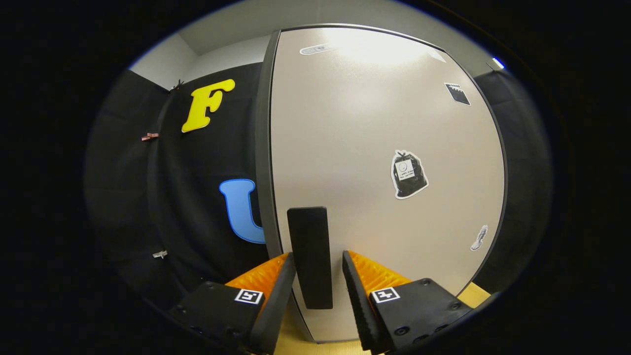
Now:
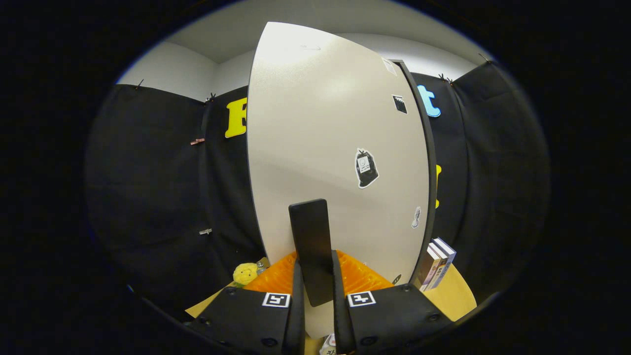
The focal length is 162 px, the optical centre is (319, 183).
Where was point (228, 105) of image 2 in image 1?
[194, 93]
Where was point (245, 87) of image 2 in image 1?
[221, 73]
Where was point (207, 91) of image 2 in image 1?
[176, 79]
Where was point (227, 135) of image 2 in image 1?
[184, 129]
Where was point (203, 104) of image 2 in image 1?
[167, 92]
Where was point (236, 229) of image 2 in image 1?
[194, 252]
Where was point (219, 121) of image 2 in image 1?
[179, 112]
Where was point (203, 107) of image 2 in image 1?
[166, 96]
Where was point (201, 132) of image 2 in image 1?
[157, 126]
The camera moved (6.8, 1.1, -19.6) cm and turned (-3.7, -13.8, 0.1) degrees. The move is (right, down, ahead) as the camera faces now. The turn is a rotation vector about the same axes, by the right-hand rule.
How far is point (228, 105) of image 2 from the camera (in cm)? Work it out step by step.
Match in image 1: (194, 93)
Lens distortion: too large to triangulate
Depth: about 80.1 cm
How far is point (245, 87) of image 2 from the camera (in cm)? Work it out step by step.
Match in image 1: (221, 73)
Lens distortion: too large to triangulate
Depth: about 77.9 cm
